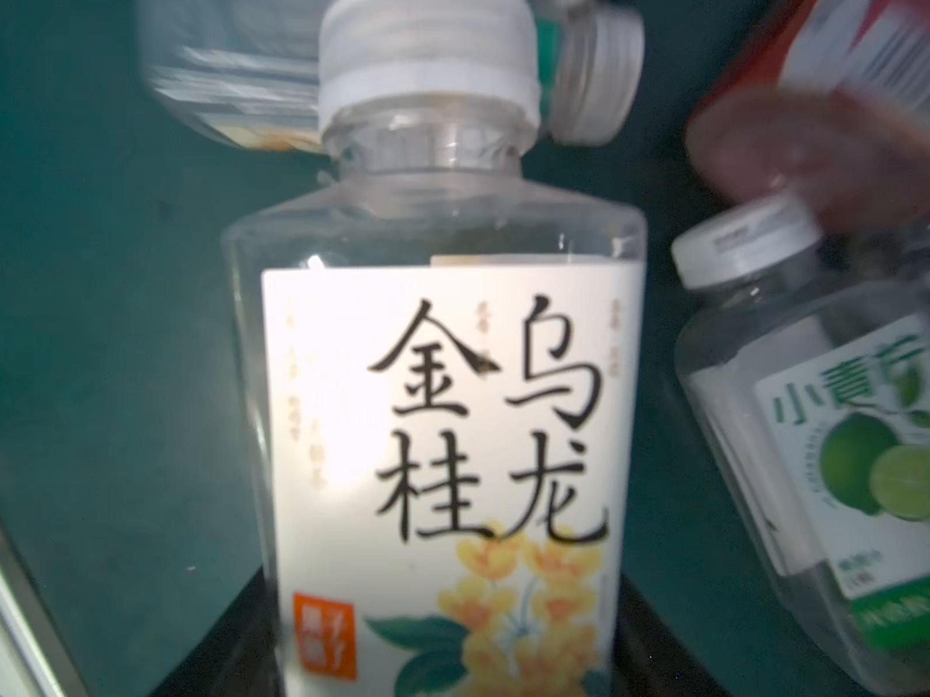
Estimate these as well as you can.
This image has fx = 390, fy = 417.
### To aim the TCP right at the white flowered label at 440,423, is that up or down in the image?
up

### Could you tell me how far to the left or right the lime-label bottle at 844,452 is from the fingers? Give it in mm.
right by 133

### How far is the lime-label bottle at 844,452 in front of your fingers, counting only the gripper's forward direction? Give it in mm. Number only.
30

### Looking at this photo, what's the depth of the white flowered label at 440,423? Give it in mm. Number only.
60

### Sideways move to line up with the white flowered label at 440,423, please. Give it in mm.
right by 3

